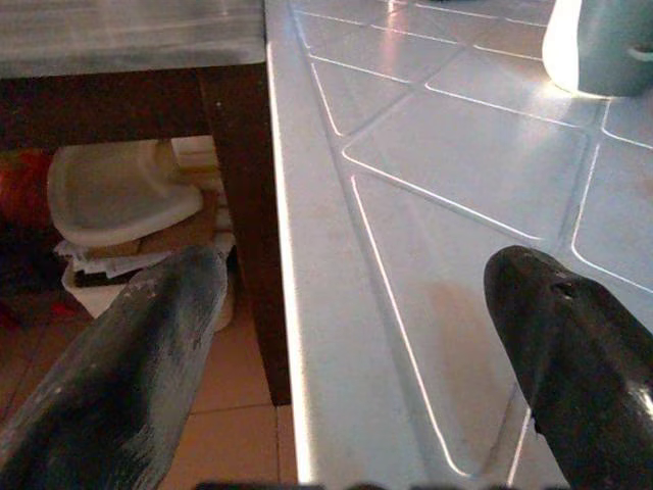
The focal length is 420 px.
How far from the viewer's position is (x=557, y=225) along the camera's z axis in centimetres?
15.2

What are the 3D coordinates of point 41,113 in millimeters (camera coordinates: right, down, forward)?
(-254, -115, 365)

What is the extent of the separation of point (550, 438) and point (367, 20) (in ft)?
1.217

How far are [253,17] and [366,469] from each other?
0.391 meters

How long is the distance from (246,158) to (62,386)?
38.2cm

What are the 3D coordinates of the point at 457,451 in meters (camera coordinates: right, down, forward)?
(0.029, 0.047, 0.093)

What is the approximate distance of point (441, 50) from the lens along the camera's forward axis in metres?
0.301

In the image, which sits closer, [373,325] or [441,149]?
[373,325]

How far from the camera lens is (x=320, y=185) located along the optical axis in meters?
0.176

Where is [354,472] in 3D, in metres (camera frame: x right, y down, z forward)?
(0.006, 0.050, 0.090)

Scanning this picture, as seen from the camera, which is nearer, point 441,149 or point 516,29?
point 441,149

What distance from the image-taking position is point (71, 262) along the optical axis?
2.628 feet

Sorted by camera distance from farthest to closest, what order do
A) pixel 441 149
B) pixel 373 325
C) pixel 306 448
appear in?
pixel 441 149, pixel 373 325, pixel 306 448

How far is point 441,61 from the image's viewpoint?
0.933ft

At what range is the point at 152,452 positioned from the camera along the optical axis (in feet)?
0.218

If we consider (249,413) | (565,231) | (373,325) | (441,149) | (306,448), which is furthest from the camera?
(249,413)

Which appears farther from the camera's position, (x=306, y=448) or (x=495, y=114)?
(x=495, y=114)

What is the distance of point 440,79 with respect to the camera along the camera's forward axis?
0.856 feet

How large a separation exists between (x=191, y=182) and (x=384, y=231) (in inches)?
31.37

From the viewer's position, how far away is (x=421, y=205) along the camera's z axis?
0.163 metres

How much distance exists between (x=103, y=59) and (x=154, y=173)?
1.920ft

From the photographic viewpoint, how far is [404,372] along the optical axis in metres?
0.108

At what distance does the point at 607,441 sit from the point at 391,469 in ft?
0.149
